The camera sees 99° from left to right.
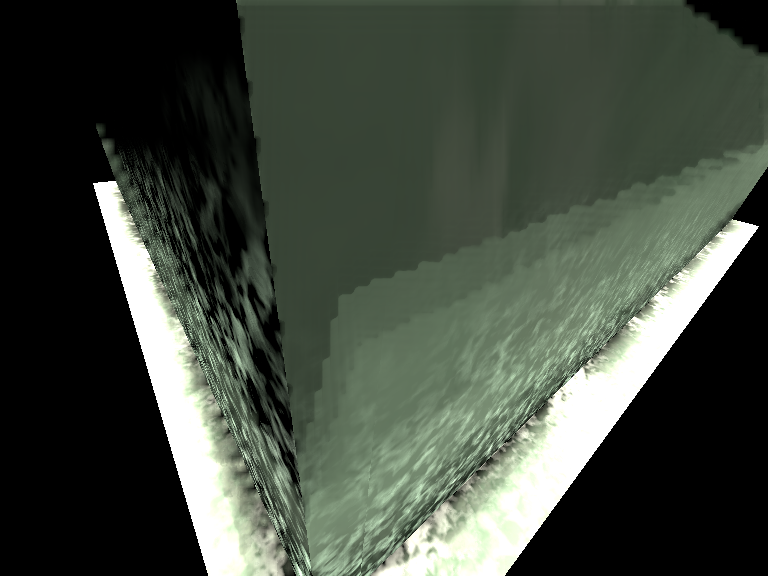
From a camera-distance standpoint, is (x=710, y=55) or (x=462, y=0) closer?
(x=462, y=0)

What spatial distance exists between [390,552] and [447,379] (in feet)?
1.82

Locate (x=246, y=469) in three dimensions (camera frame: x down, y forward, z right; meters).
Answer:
(0.501, 0.913, -0.380)

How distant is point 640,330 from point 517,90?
174.6 centimetres

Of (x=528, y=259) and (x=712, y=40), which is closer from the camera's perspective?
(x=528, y=259)

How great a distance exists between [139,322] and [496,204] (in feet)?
5.07

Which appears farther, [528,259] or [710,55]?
[710,55]

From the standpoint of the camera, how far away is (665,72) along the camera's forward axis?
0.46 m

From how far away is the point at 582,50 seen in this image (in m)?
0.31

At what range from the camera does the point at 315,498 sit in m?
0.40

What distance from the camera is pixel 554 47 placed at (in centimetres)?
28.3

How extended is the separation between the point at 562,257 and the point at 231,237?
0.51m

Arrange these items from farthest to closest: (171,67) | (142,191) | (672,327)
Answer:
(672,327) → (142,191) → (171,67)

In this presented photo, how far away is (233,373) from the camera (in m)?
0.52

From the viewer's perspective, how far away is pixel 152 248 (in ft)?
4.35

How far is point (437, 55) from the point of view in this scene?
8.37 inches

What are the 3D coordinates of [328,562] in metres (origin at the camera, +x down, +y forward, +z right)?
(0.440, 0.529, -0.089)

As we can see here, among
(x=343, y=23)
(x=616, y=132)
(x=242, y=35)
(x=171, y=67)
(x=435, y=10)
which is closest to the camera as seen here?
(x=242, y=35)

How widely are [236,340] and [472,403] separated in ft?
1.43

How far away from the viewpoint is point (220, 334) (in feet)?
1.64

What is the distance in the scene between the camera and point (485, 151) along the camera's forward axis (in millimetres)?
290

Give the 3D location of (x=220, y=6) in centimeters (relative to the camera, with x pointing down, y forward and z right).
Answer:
(-12.9, 15.1, -7.5)

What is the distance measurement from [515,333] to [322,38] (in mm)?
536
